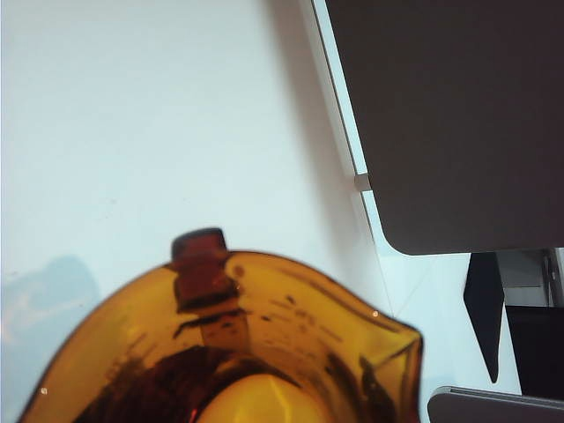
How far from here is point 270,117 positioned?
0.396 m

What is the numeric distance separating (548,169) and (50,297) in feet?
1.414

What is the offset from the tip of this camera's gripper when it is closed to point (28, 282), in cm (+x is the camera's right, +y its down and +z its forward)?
(-12.5, 0.0, 11.2)

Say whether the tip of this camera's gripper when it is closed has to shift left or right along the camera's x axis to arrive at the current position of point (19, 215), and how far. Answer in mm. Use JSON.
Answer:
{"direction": "left", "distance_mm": 130}

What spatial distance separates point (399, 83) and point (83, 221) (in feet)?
1.180

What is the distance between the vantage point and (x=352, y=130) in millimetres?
540

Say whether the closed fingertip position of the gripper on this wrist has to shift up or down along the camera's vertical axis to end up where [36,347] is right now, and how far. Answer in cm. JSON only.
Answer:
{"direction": "down", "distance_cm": 3.4}

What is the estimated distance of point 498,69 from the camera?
1.289 feet

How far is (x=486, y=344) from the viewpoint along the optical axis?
0.919 metres

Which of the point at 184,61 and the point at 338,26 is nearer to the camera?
the point at 184,61

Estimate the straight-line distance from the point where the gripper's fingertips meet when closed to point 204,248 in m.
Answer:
0.218

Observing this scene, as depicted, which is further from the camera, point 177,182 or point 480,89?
point 480,89

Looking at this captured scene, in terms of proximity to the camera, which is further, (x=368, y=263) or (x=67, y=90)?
(x=368, y=263)

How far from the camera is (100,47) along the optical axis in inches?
10.20

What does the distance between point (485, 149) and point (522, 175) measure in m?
0.044

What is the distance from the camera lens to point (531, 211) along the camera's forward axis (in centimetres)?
41.5

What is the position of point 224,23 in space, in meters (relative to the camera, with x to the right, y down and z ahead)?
(-0.056, -0.167, 0.360)

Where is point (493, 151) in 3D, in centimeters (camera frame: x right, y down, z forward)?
(21.4, -6.1, 41.7)

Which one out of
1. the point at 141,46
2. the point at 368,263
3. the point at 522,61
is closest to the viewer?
the point at 141,46

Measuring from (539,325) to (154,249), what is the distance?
2007mm

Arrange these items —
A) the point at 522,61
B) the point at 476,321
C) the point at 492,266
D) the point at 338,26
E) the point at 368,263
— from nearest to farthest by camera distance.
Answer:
the point at 522,61, the point at 338,26, the point at 368,263, the point at 476,321, the point at 492,266

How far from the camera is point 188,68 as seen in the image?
1.043ft

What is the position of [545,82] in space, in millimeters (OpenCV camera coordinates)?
(240, -119, 374)

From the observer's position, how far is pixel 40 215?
217mm

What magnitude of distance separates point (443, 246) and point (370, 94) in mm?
201

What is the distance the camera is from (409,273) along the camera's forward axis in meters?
0.635

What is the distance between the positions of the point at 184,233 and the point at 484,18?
345mm
